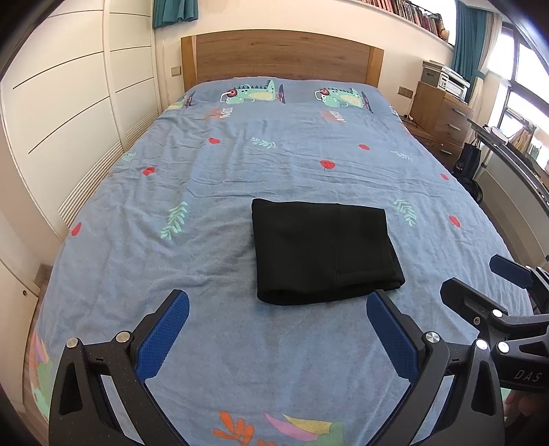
Prompt: Locate the black pants with one point.
Response: x=323, y=250

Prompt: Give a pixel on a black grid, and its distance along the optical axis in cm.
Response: No black grid visible.

Prompt: Where in the image do you see a blue patterned bed, and how far from the camera (in cm)?
Response: x=240, y=164, 53.3 cm

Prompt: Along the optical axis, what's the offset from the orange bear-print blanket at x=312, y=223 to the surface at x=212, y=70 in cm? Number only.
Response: No orange bear-print blanket visible.

Prompt: Between the surface at x=338, y=209 and the surface at x=156, y=218, how far is it in cm? Number only.
Response: 36.5

